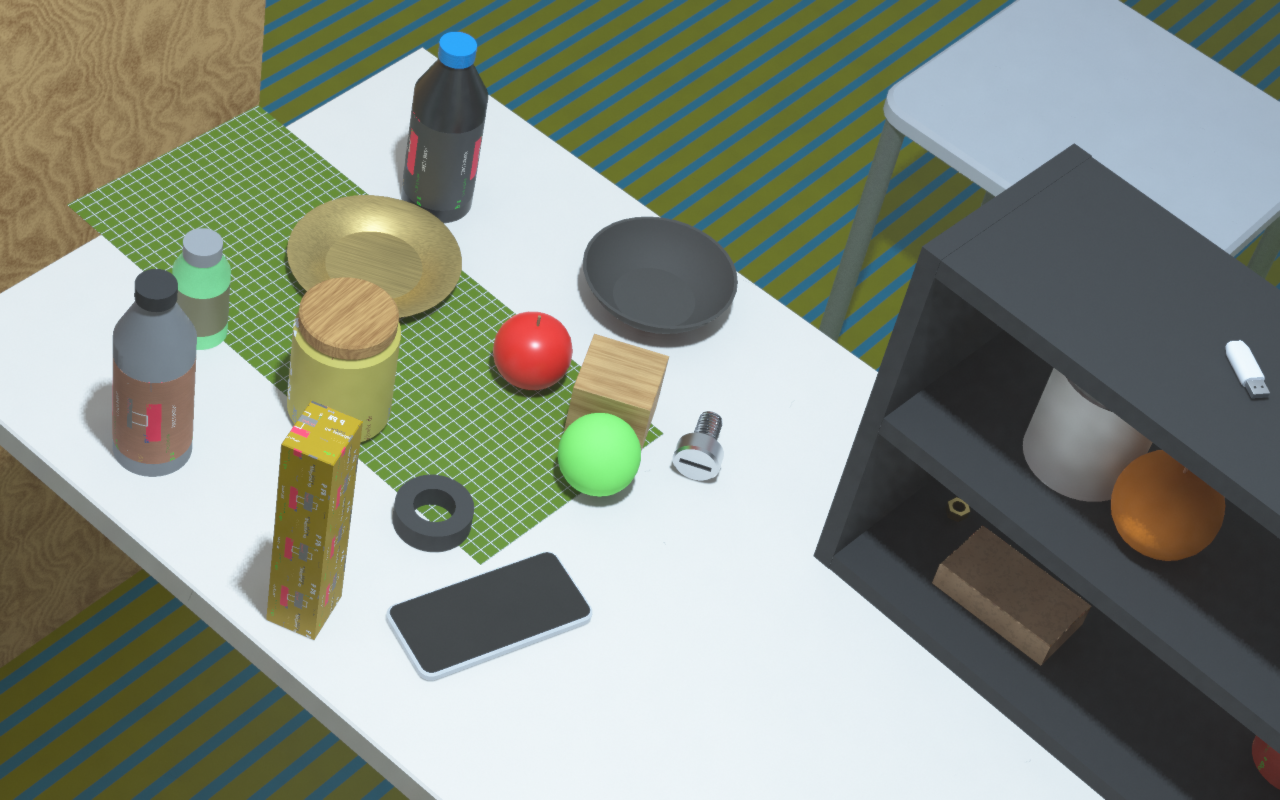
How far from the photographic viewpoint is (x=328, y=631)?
5.616 feet

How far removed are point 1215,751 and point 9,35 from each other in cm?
115.4

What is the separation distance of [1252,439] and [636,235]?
0.648 metres

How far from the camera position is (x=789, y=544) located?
183.8 centimetres

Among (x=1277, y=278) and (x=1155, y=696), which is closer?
(x=1155, y=696)

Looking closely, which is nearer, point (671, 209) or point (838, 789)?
point (838, 789)

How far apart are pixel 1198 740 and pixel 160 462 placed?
0.795 metres

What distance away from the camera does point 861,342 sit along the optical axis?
322.8 cm

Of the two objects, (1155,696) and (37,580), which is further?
(37,580)

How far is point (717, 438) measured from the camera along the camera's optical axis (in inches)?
73.65

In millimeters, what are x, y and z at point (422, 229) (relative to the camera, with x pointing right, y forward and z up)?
(-181, 1985, 142)

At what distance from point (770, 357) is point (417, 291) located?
0.295 meters

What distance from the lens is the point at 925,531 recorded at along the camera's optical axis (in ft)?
6.064

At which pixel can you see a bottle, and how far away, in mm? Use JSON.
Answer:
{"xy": [446, 131], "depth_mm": 1934}

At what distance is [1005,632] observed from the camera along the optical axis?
178.5 centimetres

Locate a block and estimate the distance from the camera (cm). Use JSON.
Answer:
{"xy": [619, 384], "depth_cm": 183.5}

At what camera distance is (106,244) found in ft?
6.334

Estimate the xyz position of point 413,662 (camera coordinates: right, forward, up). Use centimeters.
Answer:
(-16.2, 170.0, -18.7)

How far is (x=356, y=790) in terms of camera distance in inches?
103.45
